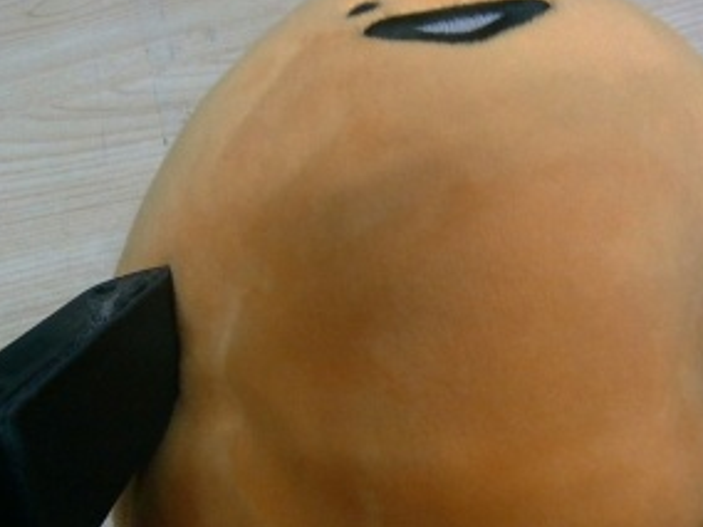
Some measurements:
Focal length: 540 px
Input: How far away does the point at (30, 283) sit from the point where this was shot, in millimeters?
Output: About 180 mm
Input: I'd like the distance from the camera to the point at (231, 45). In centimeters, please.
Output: About 20.8 cm
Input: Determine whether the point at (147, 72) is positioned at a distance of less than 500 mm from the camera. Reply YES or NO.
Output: YES
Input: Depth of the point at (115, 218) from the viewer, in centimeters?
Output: About 18.5 cm
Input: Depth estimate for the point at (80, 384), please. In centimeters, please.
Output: About 6.7 cm
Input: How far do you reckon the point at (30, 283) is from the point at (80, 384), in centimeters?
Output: About 13.4 cm
